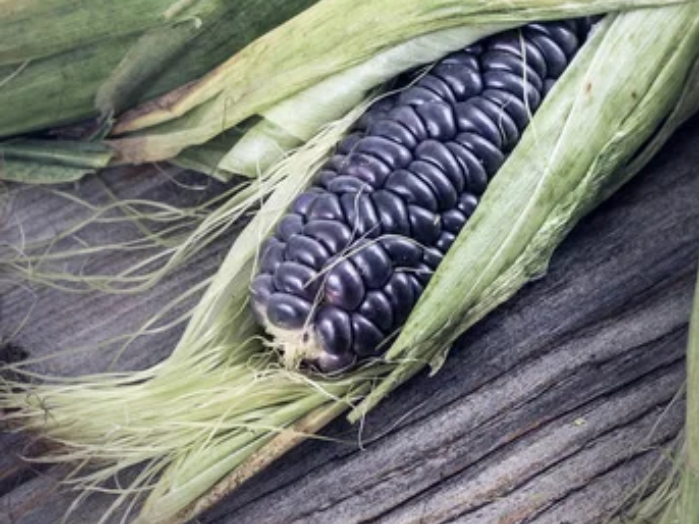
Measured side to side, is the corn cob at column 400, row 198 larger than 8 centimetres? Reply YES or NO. NO
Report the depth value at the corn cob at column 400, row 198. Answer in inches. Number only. 19.9
